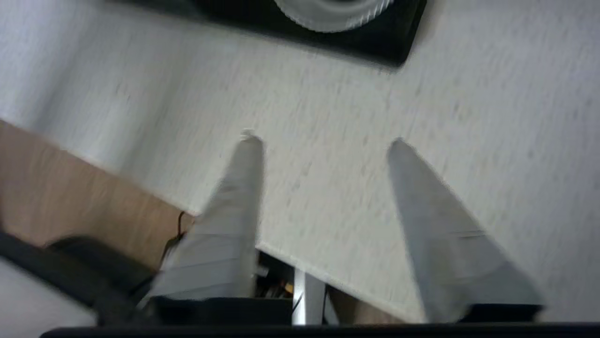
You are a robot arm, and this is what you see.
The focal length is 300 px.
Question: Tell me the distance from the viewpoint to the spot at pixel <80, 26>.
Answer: Maybe 27.7 centimeters.

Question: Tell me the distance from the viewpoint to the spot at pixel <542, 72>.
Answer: Maybe 17.5 centimeters.

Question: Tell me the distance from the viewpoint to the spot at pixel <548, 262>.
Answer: Maybe 17.0 centimeters.

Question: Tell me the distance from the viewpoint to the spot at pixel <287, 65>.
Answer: Maybe 22.2 centimeters.

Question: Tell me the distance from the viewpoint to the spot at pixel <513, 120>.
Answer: Maybe 17.8 centimeters.

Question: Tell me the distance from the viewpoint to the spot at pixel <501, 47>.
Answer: Maybe 18.2 centimeters.

